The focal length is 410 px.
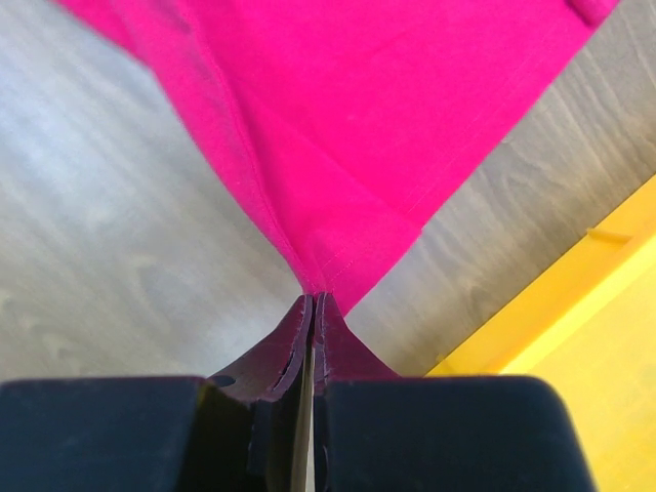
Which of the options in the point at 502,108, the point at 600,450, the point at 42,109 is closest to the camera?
the point at 42,109

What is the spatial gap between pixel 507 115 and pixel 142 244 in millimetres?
229

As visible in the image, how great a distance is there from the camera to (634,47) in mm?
250

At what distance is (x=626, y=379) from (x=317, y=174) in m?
0.271

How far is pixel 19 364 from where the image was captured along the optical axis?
0.235 metres

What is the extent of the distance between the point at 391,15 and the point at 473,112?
0.072 metres

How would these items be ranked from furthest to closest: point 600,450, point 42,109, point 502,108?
point 600,450 > point 502,108 > point 42,109

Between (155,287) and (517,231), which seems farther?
(517,231)

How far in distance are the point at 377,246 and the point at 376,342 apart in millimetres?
65

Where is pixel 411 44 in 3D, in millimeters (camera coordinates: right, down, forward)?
(46, -116, 228)

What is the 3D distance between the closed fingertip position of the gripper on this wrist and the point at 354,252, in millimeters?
95

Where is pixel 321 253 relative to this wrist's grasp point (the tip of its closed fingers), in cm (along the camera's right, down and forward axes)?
(0.0, -1.6, 8.9)

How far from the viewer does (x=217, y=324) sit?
24.7cm

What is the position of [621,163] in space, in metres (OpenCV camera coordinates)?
(0.191, -0.056, 0.263)

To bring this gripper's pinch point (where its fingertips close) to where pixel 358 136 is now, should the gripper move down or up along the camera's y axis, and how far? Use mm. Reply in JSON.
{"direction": "up", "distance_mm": 83}

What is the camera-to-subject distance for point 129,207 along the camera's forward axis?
8.96 inches

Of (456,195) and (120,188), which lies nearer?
(120,188)

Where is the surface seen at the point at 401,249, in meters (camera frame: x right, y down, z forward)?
(0.044, 0.000, 0.248)

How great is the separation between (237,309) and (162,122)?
115mm

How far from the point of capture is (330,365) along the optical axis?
0.271ft

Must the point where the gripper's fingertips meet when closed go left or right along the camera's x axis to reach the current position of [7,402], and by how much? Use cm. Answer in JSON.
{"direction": "left", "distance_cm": 2.1}

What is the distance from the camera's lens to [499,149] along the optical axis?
0.821 ft

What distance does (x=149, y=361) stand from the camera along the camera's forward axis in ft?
0.804

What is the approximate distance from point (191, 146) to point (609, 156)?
26.2 centimetres

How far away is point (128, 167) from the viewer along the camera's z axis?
0.735ft

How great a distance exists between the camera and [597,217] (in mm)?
267

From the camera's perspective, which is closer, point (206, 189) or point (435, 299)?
point (206, 189)
